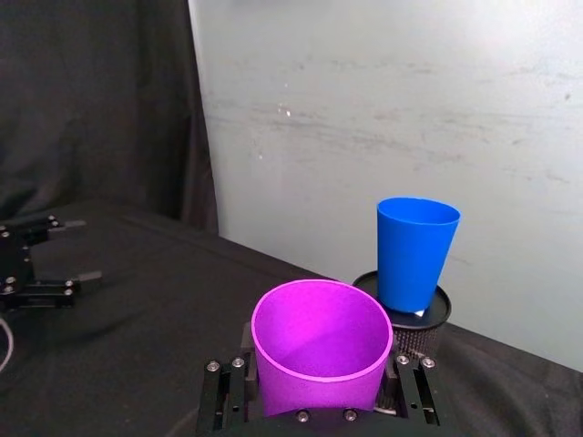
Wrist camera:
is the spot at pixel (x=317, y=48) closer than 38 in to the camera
Yes.
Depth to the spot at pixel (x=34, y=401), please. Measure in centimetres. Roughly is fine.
32 cm from the camera.
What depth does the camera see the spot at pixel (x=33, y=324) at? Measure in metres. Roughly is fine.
I'd say 0.41 m.
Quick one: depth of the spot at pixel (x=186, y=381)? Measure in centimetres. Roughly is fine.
It's 34 cm away.
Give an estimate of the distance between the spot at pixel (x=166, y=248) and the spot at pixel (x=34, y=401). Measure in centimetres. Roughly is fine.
Roughly 30 cm in a straight line.
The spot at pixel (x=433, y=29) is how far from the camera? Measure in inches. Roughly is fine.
Maybe 23 in.
